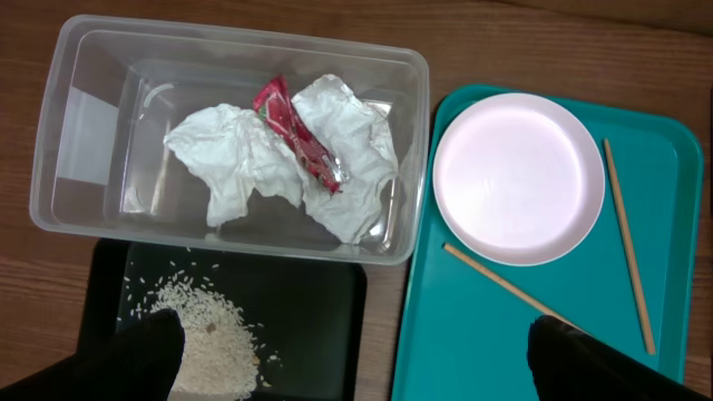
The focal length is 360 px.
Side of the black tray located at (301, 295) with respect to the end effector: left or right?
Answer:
Left, no doubt.
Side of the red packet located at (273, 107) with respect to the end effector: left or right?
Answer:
Left, no doubt.
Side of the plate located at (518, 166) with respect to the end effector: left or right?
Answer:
Right, no doubt.
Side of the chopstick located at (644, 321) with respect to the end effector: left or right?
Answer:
Right, no doubt.
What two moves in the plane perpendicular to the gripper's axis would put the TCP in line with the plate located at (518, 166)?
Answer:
The sideways and vertical offset from the gripper's axis to the plate located at (518, 166) is 182 millimeters to the right and 72 millimeters down.
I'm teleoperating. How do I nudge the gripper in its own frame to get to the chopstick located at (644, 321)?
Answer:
Measured from the fingertips in the gripper frame, the chopstick located at (644, 321) lies 317 millimeters to the right, 221 millimeters down and 228 millimeters forward.
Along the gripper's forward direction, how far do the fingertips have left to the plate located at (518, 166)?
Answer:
I'd say 315 millimeters.
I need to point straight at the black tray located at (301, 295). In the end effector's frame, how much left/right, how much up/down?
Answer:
The gripper should go 61 millimeters to the left and 191 millimeters down.
